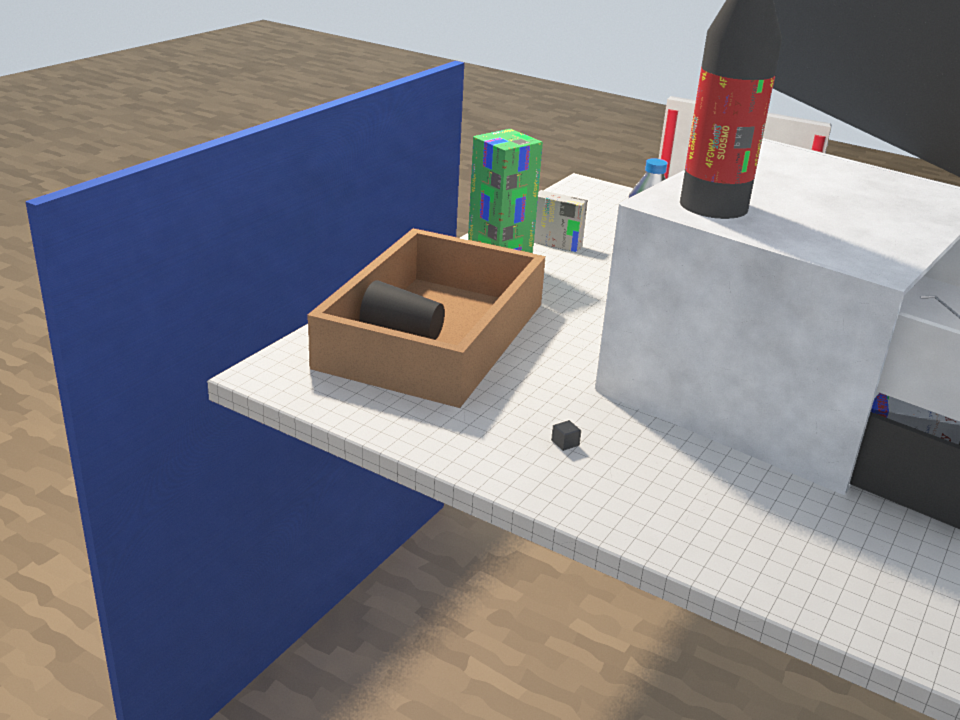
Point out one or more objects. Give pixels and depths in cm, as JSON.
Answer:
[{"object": "block", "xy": [566, 435], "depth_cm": 112.3}]

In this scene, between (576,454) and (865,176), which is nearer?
(576,454)

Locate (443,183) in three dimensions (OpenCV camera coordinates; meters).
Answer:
(-0.073, -0.352, 2.043)

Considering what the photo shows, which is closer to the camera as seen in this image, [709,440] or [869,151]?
[709,440]

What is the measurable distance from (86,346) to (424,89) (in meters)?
0.814

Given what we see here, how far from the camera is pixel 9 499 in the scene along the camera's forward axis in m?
2.443

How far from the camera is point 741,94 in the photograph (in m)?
1.043

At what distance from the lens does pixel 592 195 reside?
1.832 metres

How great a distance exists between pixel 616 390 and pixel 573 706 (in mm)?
996

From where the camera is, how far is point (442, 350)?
3.838 feet

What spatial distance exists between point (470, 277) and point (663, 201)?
38.0 centimetres

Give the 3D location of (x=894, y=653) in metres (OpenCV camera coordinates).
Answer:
(0.361, 0.256, 0.894)

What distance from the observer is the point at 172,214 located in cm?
144.5

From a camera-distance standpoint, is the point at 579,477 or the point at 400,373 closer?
the point at 579,477

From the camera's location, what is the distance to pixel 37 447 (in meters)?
2.629

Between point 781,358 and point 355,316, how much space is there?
0.537 meters

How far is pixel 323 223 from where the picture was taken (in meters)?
1.749

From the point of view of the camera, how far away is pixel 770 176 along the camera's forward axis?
1240mm
